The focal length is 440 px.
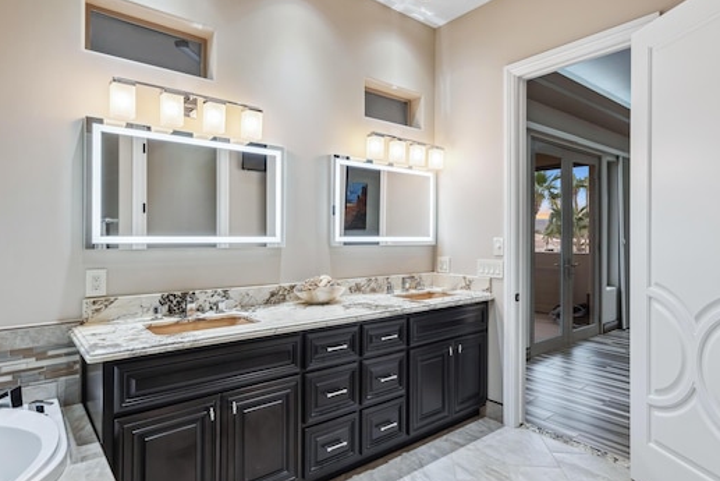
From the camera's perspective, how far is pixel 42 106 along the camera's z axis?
79.7 inches

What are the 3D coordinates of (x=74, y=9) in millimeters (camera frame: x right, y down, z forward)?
(-1321, -1072, 2090)

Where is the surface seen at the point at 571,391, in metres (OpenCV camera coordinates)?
(1.78, 1.26, 3.64)

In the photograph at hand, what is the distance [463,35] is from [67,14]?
8.39ft

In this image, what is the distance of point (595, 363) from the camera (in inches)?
174

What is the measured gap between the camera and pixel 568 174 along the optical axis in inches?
201

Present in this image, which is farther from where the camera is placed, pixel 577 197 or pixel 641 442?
pixel 577 197

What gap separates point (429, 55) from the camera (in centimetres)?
357

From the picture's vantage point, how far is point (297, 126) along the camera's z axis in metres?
2.82

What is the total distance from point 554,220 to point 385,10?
3125 mm

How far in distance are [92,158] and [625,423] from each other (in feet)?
11.9

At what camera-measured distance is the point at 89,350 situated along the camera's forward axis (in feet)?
5.43

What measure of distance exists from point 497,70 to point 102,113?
97.6 inches

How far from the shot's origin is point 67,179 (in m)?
2.08

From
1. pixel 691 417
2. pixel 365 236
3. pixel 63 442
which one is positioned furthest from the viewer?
pixel 365 236

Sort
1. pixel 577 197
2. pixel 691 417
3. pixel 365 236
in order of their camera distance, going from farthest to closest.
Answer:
pixel 577 197, pixel 365 236, pixel 691 417

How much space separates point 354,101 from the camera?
3122 millimetres

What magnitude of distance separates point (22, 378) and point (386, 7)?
314 cm

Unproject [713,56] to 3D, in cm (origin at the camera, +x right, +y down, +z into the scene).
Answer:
(152, -79, 185)

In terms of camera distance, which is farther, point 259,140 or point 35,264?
point 259,140

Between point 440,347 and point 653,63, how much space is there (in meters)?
1.95

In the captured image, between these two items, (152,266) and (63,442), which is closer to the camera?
(63,442)

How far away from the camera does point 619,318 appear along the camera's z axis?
5.96 metres
